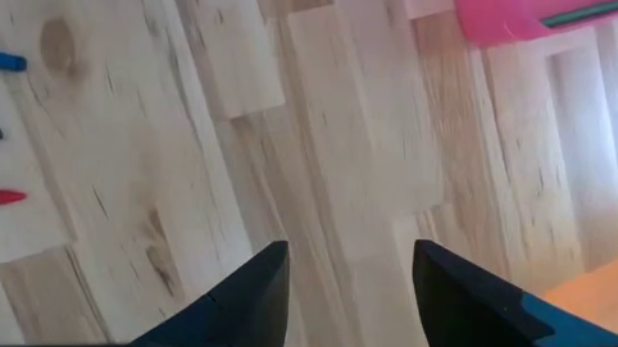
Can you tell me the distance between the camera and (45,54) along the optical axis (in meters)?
0.220

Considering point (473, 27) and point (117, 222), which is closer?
point (117, 222)

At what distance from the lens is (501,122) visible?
276mm

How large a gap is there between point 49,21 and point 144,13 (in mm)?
47

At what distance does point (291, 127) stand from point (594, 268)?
0.802ft

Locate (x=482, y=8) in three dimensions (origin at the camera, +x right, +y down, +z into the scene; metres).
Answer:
(0.112, -0.106, 0.268)

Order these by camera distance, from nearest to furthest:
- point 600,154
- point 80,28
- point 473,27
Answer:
point 80,28, point 473,27, point 600,154

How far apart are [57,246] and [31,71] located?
0.094 meters

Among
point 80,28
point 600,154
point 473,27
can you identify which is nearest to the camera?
point 80,28

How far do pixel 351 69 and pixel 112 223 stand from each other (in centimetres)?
16.4

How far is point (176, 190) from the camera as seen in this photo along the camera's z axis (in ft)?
0.777

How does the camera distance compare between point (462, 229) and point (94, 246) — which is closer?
point (94, 246)

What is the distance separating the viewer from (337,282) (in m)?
0.259

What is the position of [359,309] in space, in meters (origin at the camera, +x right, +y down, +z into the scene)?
(0.032, 0.087, 0.263)

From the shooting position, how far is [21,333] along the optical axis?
22.4cm

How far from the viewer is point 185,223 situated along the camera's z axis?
0.239m

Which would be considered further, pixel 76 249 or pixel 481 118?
pixel 481 118

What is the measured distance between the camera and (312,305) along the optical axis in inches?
10.11

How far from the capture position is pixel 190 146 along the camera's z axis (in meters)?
0.237

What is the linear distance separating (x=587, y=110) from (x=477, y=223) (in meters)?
0.114

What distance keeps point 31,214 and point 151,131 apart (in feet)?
0.253

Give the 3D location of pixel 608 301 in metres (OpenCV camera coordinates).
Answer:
(0.223, 0.095, 0.301)

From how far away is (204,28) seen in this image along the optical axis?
0.235 metres
